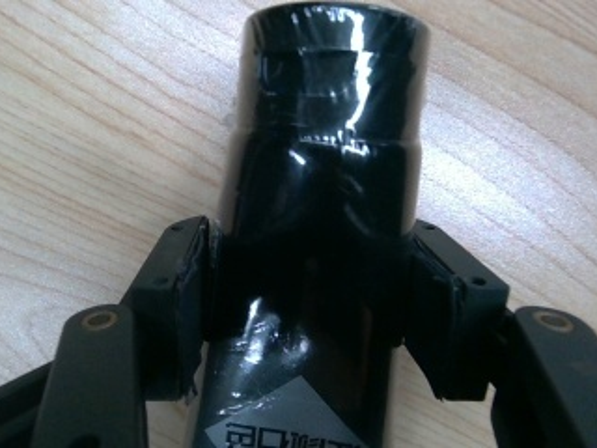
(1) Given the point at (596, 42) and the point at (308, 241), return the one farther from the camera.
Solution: The point at (596, 42).
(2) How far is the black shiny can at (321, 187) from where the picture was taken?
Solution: About 7.1 cm.
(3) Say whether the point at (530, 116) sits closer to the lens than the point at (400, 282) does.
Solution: No.
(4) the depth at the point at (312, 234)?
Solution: About 7.2 cm.
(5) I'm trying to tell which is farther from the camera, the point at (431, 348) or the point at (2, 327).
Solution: The point at (2, 327).
